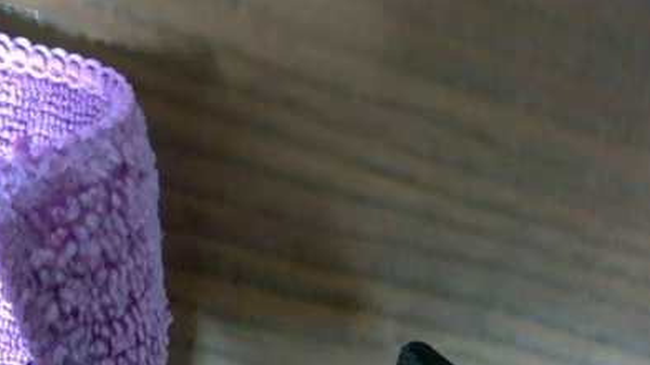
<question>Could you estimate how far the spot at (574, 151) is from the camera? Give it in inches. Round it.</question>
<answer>Around 4 inches</answer>
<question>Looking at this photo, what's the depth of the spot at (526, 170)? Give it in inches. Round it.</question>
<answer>Around 4 inches</answer>
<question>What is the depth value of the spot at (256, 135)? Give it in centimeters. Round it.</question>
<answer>Around 9 centimeters</answer>
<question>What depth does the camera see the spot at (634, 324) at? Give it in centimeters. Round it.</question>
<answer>Around 12 centimeters</answer>
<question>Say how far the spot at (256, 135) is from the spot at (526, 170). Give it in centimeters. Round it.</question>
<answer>Around 5 centimeters</answer>
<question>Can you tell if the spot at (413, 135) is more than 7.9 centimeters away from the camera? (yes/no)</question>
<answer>Yes</answer>
